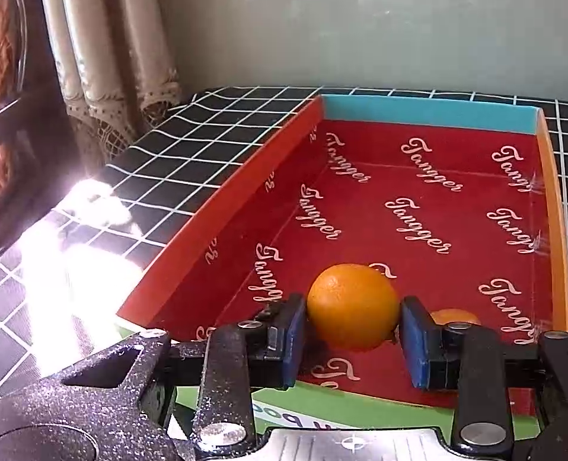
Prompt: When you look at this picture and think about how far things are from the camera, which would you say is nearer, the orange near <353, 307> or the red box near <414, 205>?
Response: The orange

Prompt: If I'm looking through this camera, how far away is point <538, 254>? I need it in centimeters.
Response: 22.0 centimeters

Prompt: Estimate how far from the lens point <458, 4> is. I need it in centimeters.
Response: 41.4 centimeters

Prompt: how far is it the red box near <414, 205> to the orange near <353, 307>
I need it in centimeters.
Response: 16.8 centimeters

